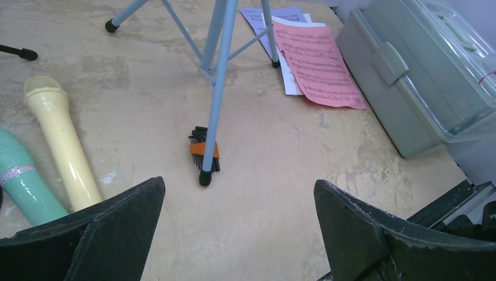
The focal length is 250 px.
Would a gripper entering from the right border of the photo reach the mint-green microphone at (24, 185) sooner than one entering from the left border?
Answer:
No.
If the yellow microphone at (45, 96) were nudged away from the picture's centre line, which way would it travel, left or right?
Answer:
Left.
